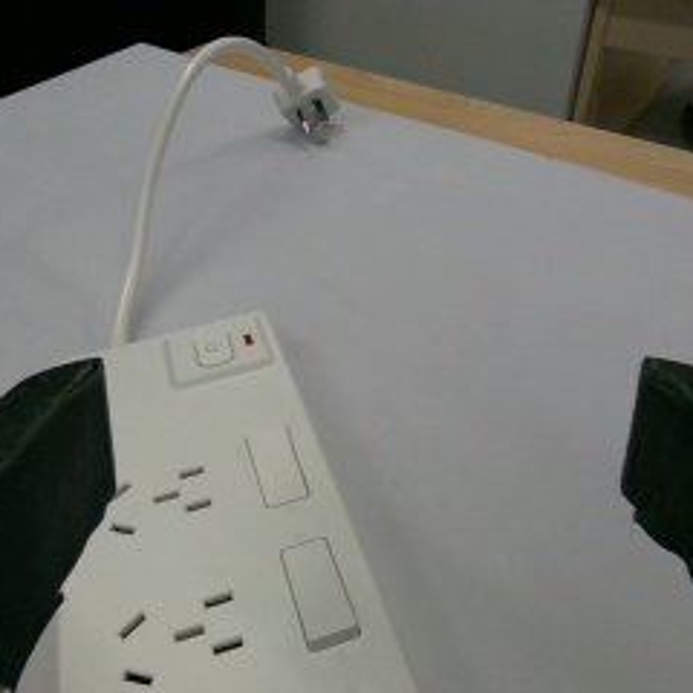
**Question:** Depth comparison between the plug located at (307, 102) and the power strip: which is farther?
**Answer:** the plug

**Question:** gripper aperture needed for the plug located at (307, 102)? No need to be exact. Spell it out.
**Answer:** thirty-five millimetres

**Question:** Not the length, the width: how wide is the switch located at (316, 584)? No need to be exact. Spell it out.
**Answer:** thirteen millimetres

